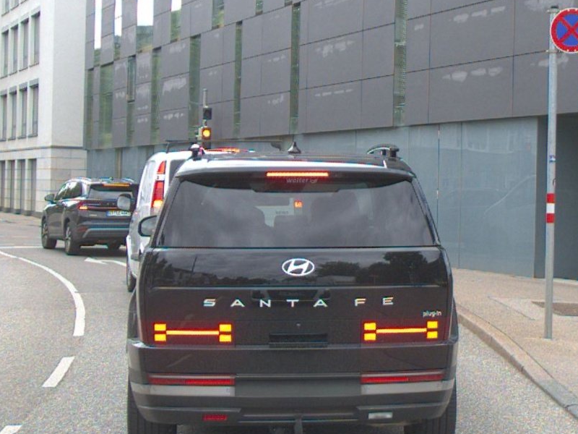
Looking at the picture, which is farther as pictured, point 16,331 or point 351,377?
point 16,331

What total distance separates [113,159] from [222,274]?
41095 millimetres

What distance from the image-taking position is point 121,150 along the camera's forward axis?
150 ft

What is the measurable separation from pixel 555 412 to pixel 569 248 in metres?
13.4

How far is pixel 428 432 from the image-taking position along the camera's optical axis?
6628mm

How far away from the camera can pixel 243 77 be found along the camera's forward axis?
110 feet

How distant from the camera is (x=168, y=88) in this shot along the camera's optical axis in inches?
1556

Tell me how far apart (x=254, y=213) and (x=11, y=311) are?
780 centimetres

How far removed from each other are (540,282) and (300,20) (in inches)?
518

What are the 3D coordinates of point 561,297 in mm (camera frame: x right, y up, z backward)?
(3711, -1045, -15791)

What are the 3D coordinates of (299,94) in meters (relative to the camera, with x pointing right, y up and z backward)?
(0.28, 3.03, -30.17)

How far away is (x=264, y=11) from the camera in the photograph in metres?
31.9

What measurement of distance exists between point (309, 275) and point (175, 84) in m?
33.4

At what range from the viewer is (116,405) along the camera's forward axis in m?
8.45

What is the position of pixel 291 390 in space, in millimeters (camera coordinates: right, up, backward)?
(14, -851, -6045)

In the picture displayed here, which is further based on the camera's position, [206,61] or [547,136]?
[206,61]

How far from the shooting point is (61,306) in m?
15.3

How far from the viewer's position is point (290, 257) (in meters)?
5.92

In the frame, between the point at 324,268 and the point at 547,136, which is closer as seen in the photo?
the point at 324,268

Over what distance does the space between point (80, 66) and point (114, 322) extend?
144 ft

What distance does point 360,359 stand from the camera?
5.95m

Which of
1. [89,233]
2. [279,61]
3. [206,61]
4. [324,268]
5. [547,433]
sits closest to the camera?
[324,268]

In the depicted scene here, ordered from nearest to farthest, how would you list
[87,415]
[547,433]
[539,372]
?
1. [547,433]
2. [87,415]
3. [539,372]
